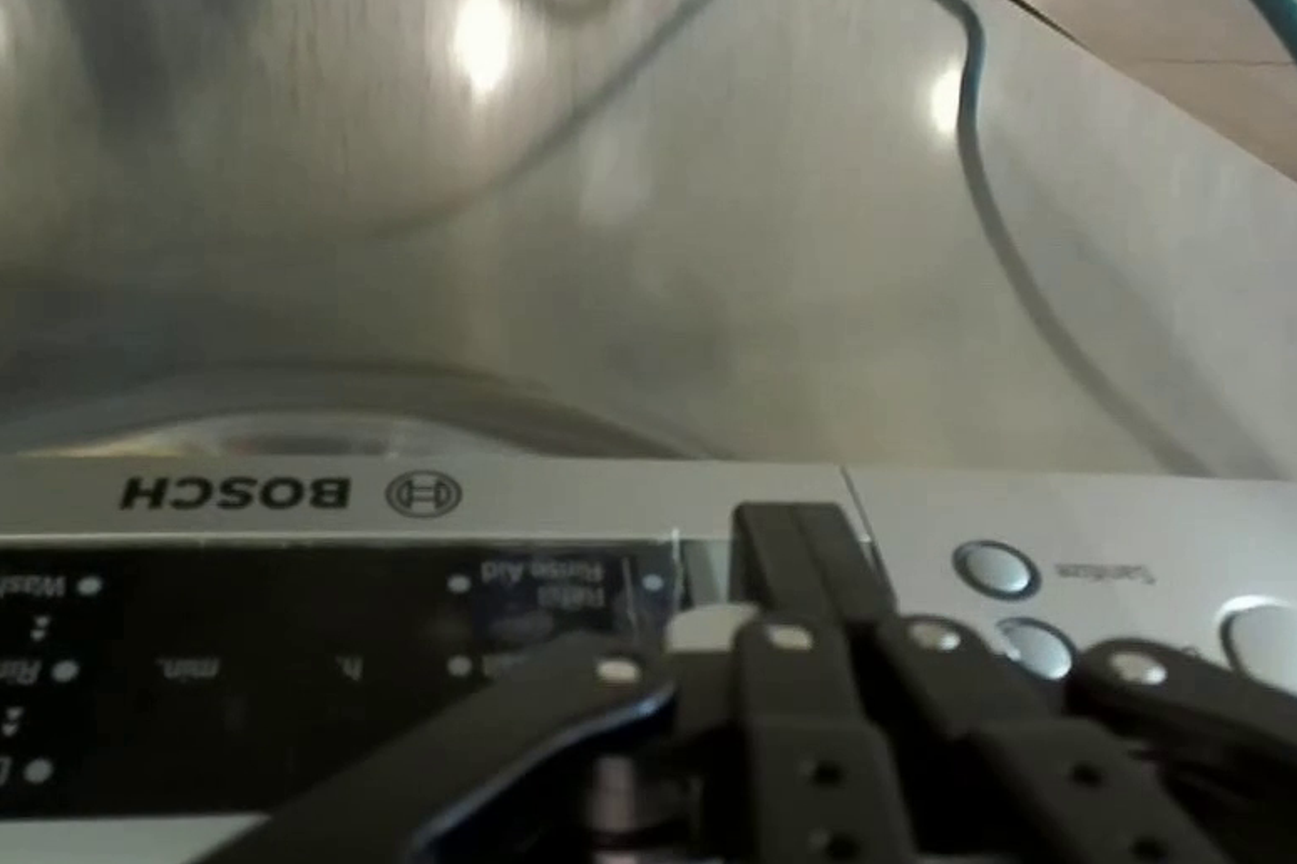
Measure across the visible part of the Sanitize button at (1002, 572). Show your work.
Actual size: about 1.3 cm
Endpoints: (956, 549), (1037, 590)
Apparent size = sqrt((1037 - 956)^2 + (590 - 549)^2) = 91 px
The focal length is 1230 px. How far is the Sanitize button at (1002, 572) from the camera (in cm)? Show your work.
Distance from the camera = focal length * actual size / apparent size = 1230 * 1.3 / 91 = 17.6 cm
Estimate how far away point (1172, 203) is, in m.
0.376
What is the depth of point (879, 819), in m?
0.093
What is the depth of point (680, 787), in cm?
12.3
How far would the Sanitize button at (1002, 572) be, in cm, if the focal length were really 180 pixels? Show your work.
Distance from the camera = focal length * actual size / apparent size = 180 * 1.3 / 91 = 2.6 cm
